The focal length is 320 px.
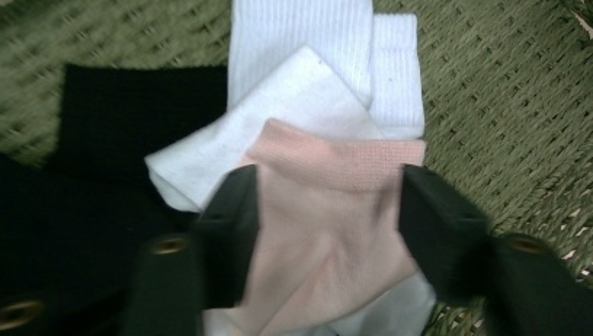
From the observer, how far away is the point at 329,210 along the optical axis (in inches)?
4.44

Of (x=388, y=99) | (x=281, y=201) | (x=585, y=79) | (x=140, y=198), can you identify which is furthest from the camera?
(x=585, y=79)

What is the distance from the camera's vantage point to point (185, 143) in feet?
0.44

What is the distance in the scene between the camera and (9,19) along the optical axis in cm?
15.1

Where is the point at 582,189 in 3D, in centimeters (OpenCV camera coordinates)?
(14.9, 1.1, 16.2)

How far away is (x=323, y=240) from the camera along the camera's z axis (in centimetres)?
12.8

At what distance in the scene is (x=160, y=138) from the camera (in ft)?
0.49

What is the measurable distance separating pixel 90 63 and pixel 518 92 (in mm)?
237

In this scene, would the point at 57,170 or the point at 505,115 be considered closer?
the point at 57,170

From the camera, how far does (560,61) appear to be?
192 millimetres

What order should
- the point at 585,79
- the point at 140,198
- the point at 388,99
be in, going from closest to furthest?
the point at 140,198 < the point at 388,99 < the point at 585,79

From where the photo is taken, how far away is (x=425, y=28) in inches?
7.20

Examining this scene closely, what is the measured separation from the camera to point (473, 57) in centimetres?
18.6

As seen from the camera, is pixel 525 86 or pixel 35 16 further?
pixel 525 86

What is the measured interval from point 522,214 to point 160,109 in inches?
8.10

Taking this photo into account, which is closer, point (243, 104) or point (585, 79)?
point (243, 104)

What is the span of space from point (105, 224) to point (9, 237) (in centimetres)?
3.8

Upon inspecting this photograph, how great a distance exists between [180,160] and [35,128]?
0.262ft

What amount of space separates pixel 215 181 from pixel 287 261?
0.142 ft

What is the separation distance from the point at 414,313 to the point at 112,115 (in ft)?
0.55

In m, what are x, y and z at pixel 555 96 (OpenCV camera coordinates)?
(0.160, -0.044, 0.191)

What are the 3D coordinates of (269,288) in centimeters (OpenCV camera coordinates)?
(-1.1, 4.8, 12.6)

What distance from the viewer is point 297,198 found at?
0.11m
